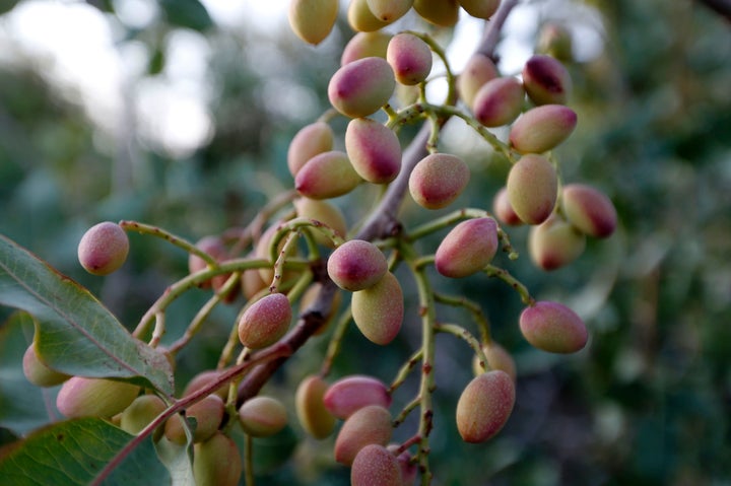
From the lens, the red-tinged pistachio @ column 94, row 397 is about 10.9 in away.
